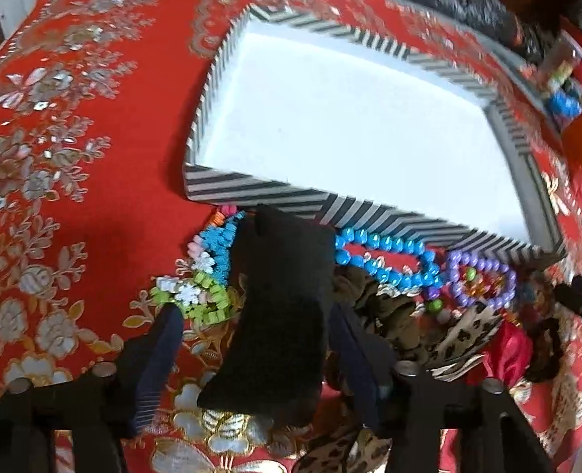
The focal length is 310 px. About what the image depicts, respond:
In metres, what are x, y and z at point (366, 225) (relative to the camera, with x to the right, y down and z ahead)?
(0.047, -0.007, 0.189)

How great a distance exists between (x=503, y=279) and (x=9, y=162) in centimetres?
40.6

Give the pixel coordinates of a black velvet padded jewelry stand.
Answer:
(282, 318)

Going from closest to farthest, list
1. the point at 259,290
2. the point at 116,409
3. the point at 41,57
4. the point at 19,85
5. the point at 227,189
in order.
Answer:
1. the point at 116,409
2. the point at 259,290
3. the point at 227,189
4. the point at 19,85
5. the point at 41,57

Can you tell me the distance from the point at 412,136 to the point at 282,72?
133 mm

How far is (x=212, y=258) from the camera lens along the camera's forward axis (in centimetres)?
16.2

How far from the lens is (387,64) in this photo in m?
0.30

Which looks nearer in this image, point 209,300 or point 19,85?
point 209,300

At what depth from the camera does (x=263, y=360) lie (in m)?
0.13

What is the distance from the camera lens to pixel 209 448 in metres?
0.13

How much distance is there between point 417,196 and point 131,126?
0.744 ft

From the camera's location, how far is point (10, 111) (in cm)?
18.2

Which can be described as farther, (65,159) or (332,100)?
(332,100)

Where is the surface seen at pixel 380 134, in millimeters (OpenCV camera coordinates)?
(78, -86, 249)

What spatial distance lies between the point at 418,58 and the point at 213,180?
0.29 m

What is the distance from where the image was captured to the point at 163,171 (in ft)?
0.62

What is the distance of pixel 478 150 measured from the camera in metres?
0.28

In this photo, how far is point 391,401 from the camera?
0.07 metres
